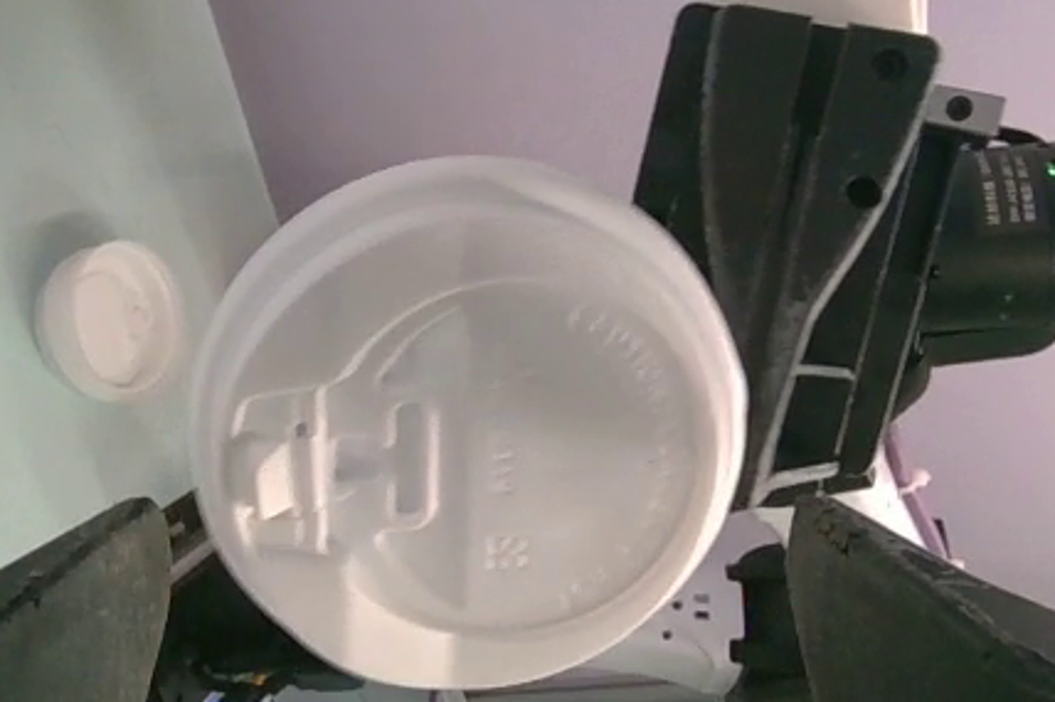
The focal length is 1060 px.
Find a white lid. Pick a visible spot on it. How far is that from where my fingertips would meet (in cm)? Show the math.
Where the fingertips would meet: at (475, 519), depth ~ 14.9 cm
White lid: at (469, 375), depth ~ 16.2 cm
Ahead = object depth - fingertip depth = 16.2 - 14.9 = 1.3 cm
Right of the fingertips ~ -0.1 cm
Down from the fingertips ~ -2.0 cm
Total distance = sqrt(ahead**2 + right**2 + down**2) = sqrt(1.3**2 + (-0.1)**2 + (-2.0)**2) = 2.4 cm
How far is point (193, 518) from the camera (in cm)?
68.9
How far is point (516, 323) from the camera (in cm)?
15.7
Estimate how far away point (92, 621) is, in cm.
12.0
